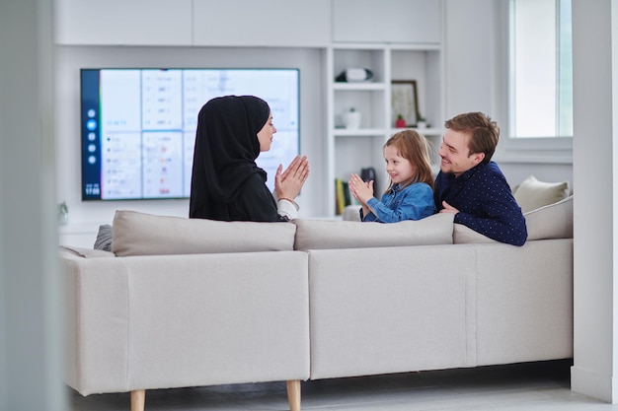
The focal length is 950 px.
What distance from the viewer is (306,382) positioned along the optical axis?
4.11m

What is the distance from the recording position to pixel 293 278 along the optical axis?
344cm

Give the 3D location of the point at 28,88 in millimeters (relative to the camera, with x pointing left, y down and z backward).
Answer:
(350, -146, -1189)

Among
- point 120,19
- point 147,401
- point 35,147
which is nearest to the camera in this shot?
point 35,147

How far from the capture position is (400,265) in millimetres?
3568

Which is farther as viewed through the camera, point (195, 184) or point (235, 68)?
point (235, 68)

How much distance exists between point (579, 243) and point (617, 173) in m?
0.33

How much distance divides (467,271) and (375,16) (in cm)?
397

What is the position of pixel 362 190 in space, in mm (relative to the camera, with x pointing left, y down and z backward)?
(-217, -60, -3842)

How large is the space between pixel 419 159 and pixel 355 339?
0.81 m

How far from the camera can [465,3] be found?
718 centimetres

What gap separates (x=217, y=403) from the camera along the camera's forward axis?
3711 millimetres

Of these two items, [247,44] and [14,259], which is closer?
[14,259]

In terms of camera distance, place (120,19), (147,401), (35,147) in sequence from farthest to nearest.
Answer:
1. (120,19)
2. (147,401)
3. (35,147)

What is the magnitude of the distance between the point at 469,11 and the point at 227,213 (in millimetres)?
3983

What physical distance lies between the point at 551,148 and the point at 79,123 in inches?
132

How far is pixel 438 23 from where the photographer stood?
7383 mm

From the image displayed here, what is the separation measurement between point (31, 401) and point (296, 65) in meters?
6.35

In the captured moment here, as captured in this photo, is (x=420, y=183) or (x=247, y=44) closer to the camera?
(x=420, y=183)

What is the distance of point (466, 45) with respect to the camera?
7.19 metres

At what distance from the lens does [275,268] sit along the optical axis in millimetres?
3416

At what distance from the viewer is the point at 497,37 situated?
22.5 ft

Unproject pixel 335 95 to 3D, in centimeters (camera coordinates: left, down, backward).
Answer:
(-21, -88, -762)
